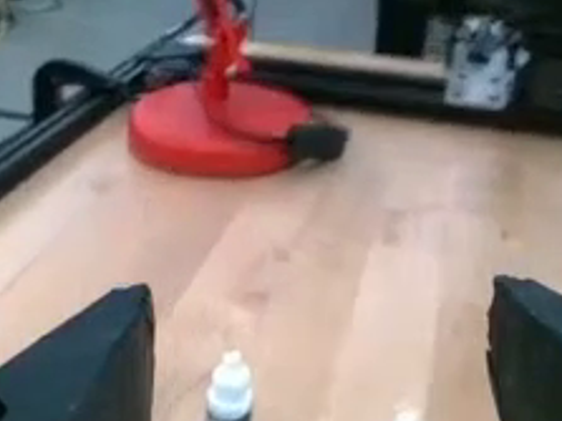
Please estimate how far the spot at [51, 205] lies from the spot at [170, 1]. (Unit: mm) 3785 mm.
i need the depth for the spot at [268, 318]
(Unit: mm) 440 mm.
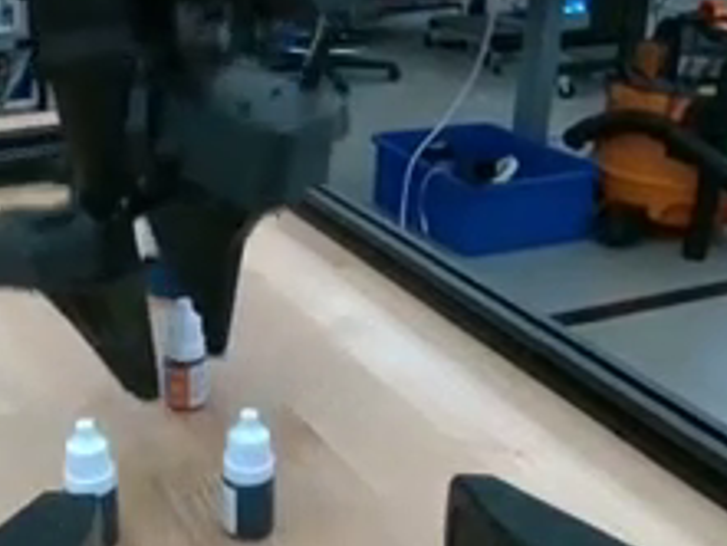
Please estimate how far the spot at [537, 139] lies from the spot at [406, 103]. (Unit: mm) 949 mm.
i need the depth for the spot at [47, 488]
(Unit: mm) 391 mm.
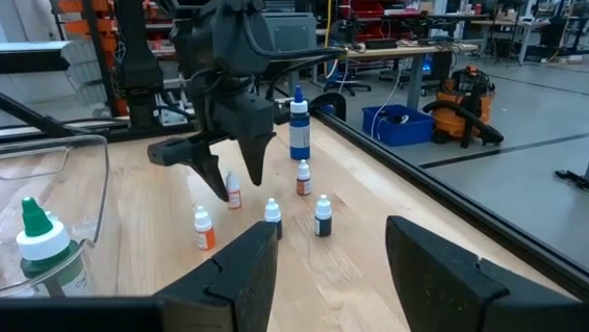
Please estimate how far the spot at [541, 61] lies from the spot at [426, 154]. (Unit: mm) 4274 mm.
i need the depth for the spot at [426, 154]
(Unit: mm) 2765 mm.
